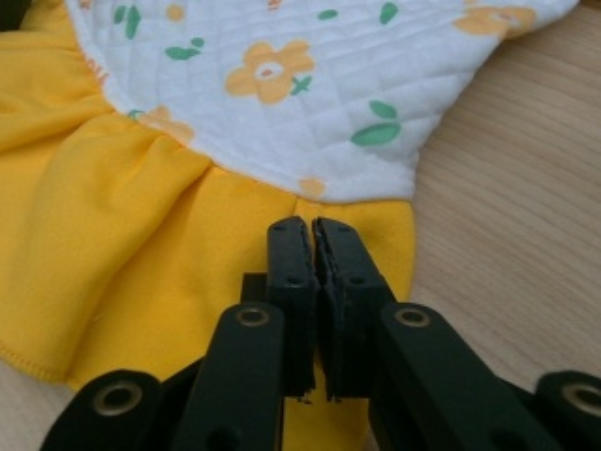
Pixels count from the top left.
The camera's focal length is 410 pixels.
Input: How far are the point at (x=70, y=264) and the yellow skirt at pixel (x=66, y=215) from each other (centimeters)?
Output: Best guess: 1.3 centimeters.
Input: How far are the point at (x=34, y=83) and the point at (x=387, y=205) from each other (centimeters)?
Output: Best guess: 13.4 centimeters.
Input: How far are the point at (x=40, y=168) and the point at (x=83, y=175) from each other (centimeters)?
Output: Best guess: 3.2 centimeters.
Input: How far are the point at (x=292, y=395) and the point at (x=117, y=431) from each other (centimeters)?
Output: Best guess: 3.5 centimeters.
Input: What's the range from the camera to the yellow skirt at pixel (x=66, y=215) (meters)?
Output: Roughly 0.095 meters.
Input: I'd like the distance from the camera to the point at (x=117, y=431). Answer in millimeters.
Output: I'd estimate 49 millimeters.
